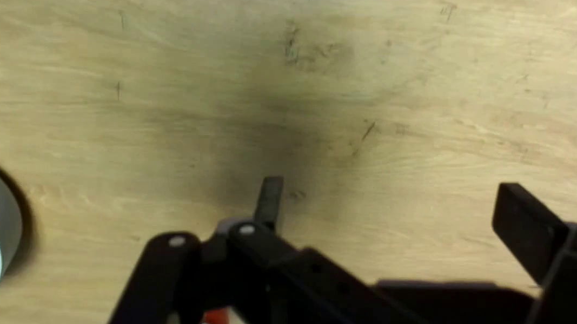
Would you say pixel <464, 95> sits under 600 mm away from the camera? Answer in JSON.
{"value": true}
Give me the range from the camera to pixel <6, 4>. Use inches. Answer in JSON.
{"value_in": 12.8}
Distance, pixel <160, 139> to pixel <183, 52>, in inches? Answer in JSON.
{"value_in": 3.5}
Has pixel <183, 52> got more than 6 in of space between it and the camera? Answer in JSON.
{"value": true}
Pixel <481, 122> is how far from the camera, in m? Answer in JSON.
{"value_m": 0.398}
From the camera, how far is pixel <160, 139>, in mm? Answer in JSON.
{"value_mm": 388}
